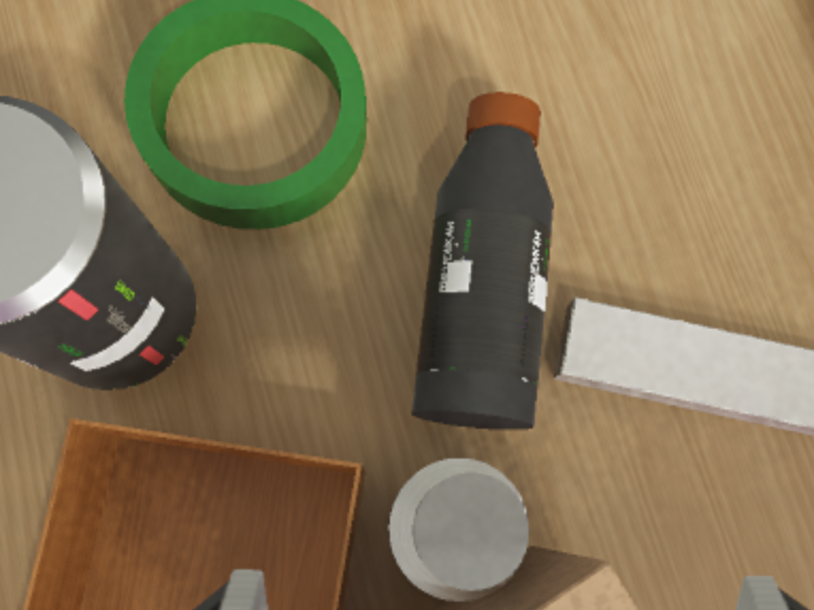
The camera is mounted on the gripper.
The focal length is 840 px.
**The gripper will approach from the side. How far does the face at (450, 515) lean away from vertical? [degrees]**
90

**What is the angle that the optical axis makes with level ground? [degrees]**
76

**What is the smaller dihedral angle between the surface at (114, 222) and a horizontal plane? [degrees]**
90

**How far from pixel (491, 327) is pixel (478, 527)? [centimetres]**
10

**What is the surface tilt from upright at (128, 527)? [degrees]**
90

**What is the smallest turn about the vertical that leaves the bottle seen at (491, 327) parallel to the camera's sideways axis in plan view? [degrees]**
83

